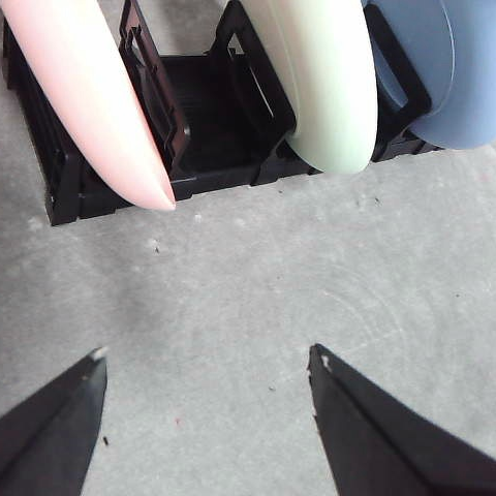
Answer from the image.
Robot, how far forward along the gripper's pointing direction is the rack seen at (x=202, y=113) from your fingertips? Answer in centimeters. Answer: 28.4 centimeters.
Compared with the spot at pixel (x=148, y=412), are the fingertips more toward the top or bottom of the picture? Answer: Top.
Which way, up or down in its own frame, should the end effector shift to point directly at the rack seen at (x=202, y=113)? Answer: Up.
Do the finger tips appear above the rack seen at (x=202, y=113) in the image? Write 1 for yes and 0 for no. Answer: 0.
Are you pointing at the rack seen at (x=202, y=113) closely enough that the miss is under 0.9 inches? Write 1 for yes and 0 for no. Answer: 0
